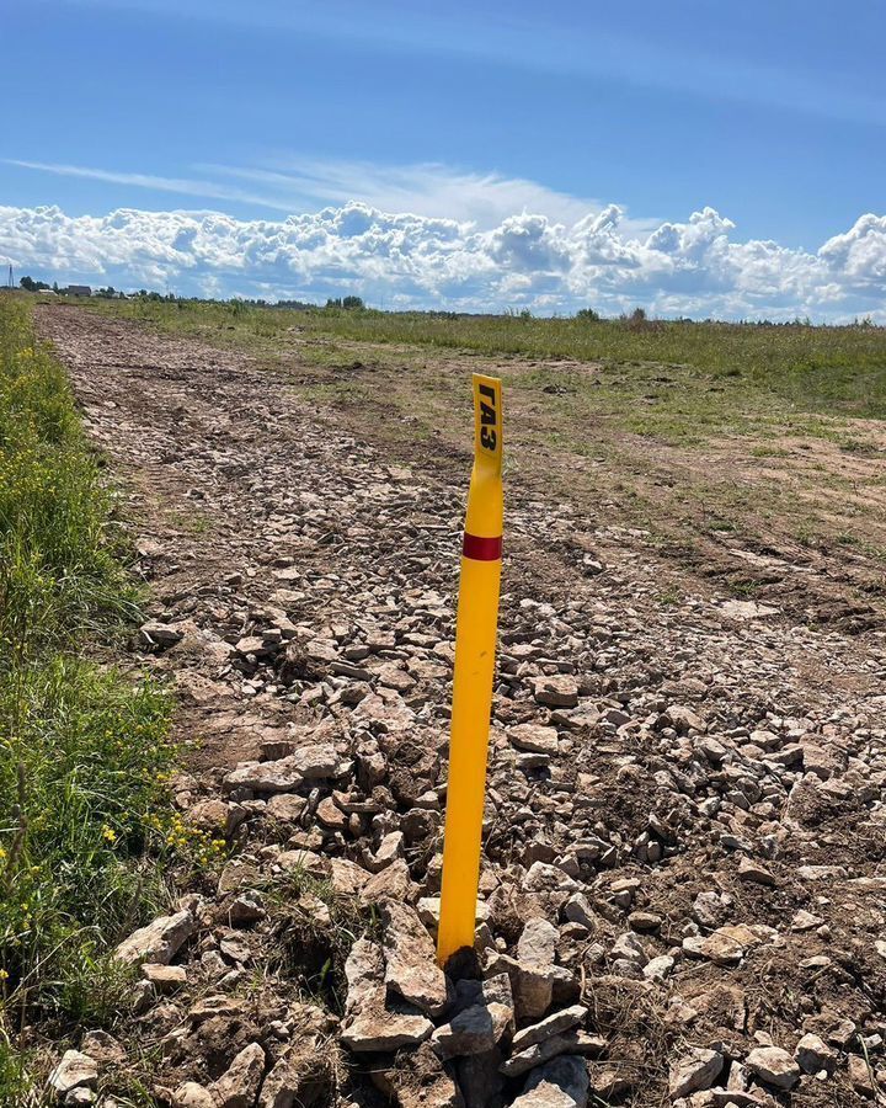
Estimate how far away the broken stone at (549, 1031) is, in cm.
243.8
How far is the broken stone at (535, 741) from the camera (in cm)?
398.0
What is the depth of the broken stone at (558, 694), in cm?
435.5
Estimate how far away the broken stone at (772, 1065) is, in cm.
241.8
